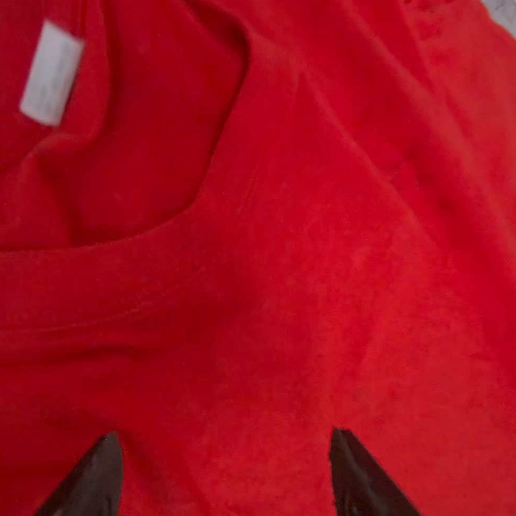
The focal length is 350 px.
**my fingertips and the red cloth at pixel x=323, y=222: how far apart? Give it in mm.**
96

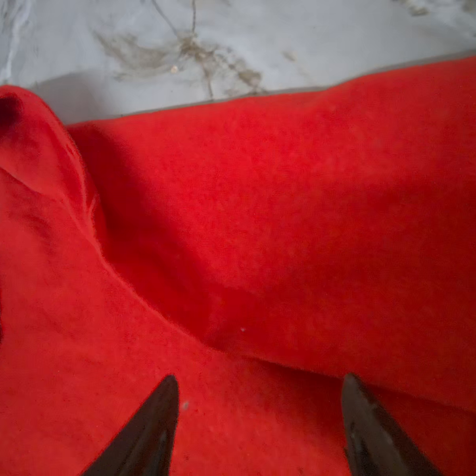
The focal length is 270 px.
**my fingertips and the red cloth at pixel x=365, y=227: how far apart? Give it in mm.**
68

